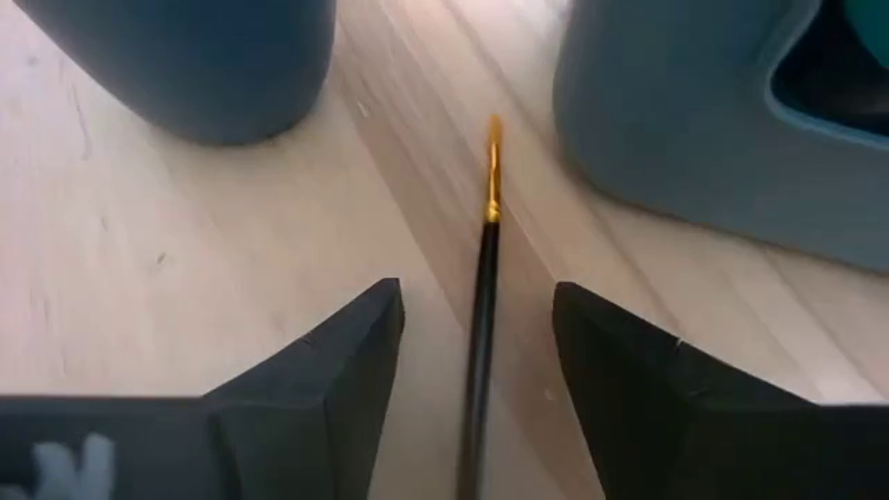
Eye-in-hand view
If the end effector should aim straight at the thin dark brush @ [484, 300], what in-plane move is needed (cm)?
Left: 0.0 centimetres; up: 0.6 centimetres.
